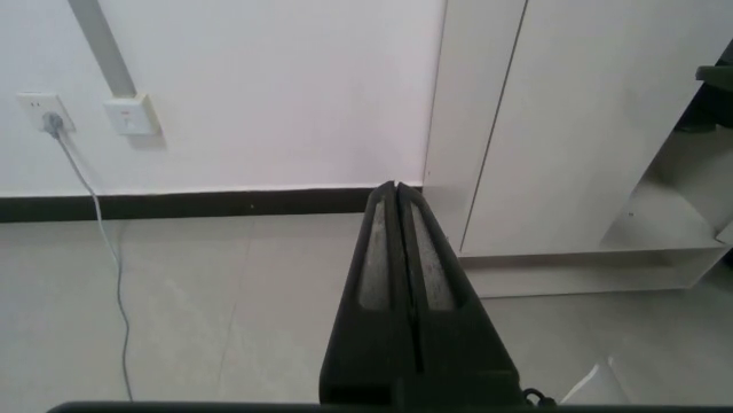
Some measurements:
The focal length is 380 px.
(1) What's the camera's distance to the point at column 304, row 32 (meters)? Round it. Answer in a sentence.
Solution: The distance between the lens and the point at column 304, row 32 is 0.55 meters.
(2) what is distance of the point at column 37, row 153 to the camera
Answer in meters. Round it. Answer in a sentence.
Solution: From the viewpoint of this photo, the point at column 37, row 153 is 0.64 meters away.
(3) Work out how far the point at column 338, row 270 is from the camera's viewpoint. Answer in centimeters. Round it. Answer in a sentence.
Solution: The distance between the lens and the point at column 338, row 270 is 68 centimeters.
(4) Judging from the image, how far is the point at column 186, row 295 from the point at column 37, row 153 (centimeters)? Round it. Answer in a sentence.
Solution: Going straight from the point at column 186, row 295 to the point at column 37, row 153 covers 36 centimeters.
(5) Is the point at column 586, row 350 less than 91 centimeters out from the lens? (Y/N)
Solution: Y
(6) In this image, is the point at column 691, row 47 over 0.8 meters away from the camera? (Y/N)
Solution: N
